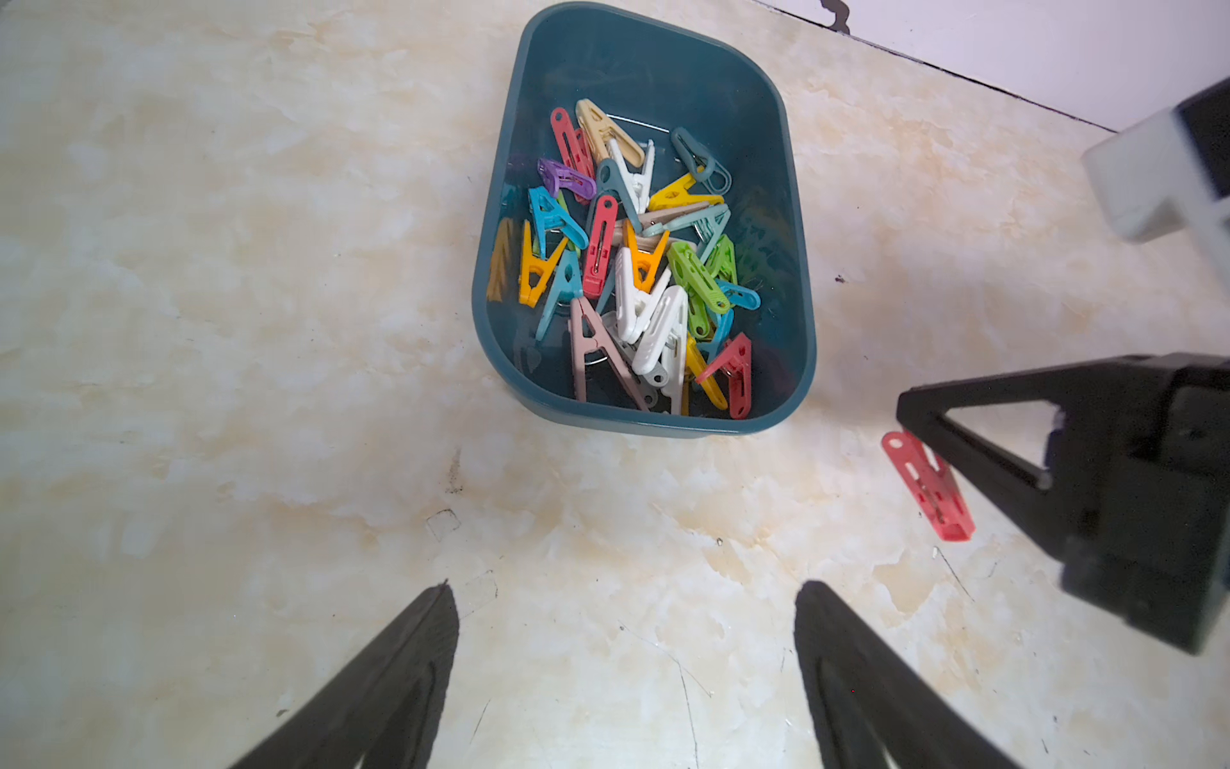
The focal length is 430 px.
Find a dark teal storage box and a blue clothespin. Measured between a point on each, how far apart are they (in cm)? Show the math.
Dark teal storage box: pixel (668, 78), depth ≈ 29.4 cm
Blue clothespin: pixel (553, 217), depth ≈ 24.7 cm
Gap in the image plane ≈ 12.7 cm
Depth gap = 29.4 - 24.7 = 4.7 cm
Straight-line distance = √(gap in the image plane² + depth gap²) = √(12.7² + 4.7²) = 13.5 cm
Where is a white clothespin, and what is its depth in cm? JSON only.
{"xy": [634, 302], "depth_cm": 23.1}
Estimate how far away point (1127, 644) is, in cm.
27.4
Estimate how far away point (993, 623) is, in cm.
25.6
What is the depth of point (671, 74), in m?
0.292
